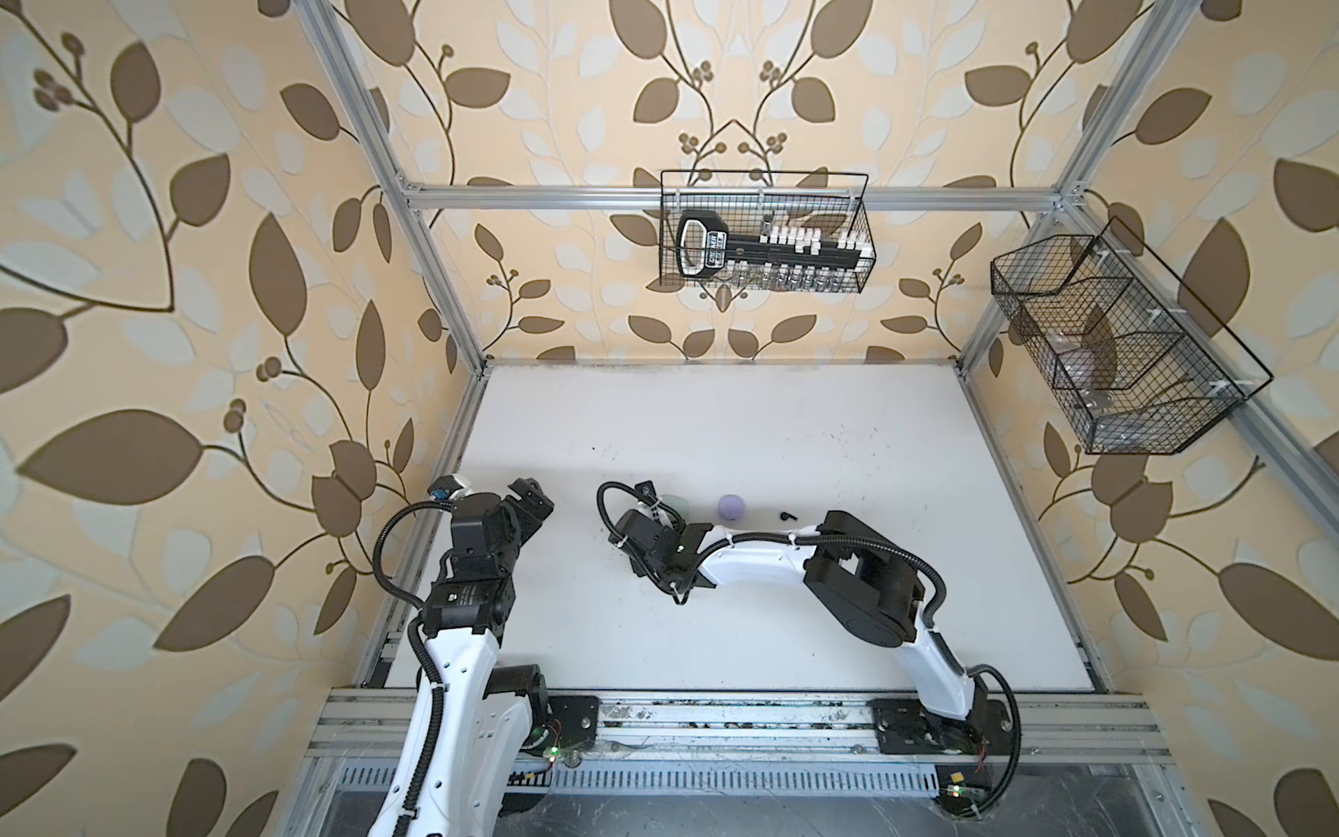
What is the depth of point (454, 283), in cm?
110.2
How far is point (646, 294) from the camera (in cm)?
111.4
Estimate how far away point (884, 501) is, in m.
0.998
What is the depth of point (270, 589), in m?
0.669
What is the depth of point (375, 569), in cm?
65.1
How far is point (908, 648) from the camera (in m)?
0.529
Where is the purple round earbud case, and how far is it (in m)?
(730, 507), 0.973 m
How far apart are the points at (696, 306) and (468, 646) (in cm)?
81.7
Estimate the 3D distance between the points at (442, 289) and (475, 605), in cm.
77.0
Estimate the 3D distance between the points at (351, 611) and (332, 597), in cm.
5.5
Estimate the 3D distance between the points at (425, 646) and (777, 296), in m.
0.905
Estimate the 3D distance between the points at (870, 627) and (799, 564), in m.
0.088
